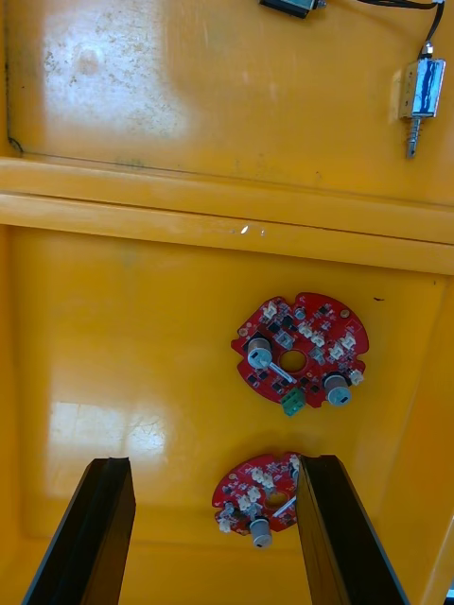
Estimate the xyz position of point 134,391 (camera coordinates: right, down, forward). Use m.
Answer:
(-0.062, 0.074, 0.277)

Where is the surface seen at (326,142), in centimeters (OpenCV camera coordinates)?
(6.8, -9.5, 23.3)

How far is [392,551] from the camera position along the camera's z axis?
299mm

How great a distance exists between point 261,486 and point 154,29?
0.319 m

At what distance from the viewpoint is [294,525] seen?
315 millimetres

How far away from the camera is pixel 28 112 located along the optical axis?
0.733 ft

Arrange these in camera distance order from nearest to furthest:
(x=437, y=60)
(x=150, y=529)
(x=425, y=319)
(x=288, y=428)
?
1. (x=437, y=60)
2. (x=425, y=319)
3. (x=288, y=428)
4. (x=150, y=529)

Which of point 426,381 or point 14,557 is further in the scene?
point 14,557

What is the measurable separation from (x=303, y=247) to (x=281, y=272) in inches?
2.69

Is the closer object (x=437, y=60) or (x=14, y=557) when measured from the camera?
(x=437, y=60)

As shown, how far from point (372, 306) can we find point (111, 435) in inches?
8.61

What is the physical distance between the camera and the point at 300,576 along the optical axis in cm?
30.9

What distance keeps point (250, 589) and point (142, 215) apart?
1.004 ft

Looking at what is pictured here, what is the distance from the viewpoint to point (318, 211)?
18.1 centimetres

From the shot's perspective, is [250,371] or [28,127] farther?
[250,371]

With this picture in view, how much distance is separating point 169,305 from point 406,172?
0.179 m

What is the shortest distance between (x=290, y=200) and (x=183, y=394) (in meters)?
0.168

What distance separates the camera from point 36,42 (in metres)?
0.213

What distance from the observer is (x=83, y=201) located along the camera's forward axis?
17.8 cm

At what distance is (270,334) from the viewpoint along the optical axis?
10.15 inches

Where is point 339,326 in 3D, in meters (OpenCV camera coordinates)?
(0.082, 0.023, 0.252)

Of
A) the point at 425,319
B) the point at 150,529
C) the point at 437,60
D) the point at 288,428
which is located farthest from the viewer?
the point at 150,529

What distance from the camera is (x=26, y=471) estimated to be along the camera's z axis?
0.976 ft
